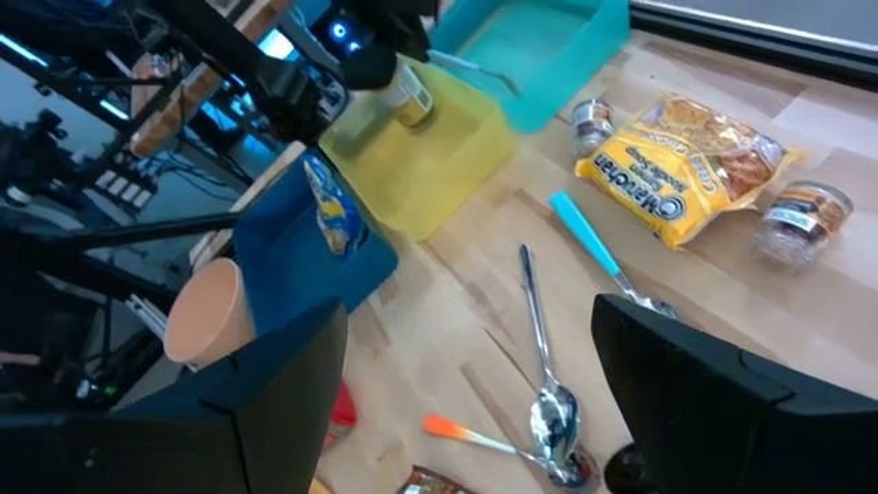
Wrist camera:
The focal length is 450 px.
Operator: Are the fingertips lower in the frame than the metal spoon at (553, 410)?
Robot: no
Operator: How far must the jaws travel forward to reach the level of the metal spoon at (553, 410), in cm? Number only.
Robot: 18.7
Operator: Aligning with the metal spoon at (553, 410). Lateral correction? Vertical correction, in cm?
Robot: right 8.1, then down 19.2
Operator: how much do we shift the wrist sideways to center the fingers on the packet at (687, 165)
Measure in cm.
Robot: right 19.2
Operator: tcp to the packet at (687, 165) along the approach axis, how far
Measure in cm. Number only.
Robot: 26.4
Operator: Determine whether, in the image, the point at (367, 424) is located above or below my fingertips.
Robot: below
